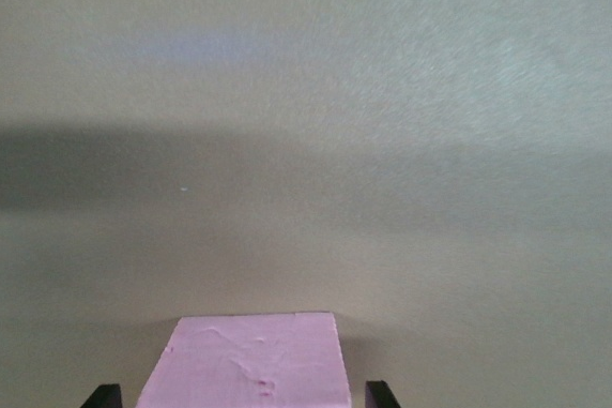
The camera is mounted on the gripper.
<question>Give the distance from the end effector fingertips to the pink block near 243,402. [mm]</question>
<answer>~51 mm</answer>
